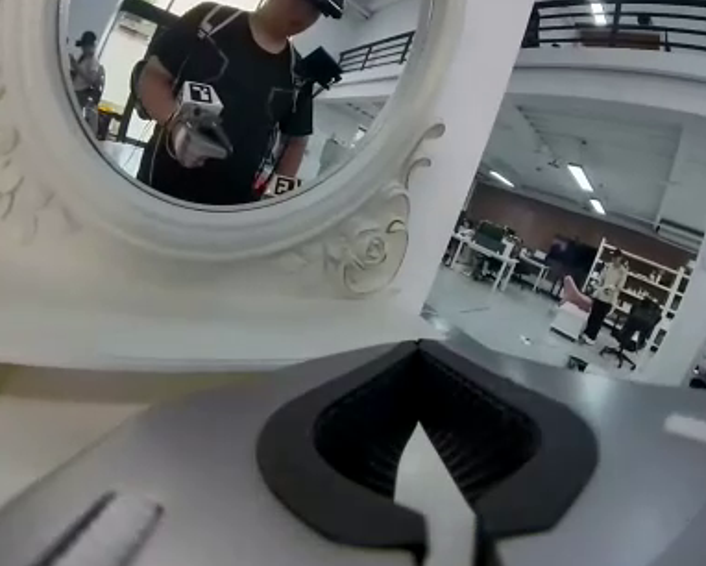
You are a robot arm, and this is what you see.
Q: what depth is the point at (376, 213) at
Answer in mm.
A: Estimated at 407 mm.
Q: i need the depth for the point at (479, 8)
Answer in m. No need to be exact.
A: Depth: 0.30 m.
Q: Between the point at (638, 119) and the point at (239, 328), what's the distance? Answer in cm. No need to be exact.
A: approx 299 cm
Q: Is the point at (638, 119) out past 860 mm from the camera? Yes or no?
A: yes
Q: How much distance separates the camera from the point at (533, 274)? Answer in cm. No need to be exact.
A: The depth is 466 cm.
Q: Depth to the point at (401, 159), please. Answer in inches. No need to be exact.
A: It's roughly 15 in from the lens.
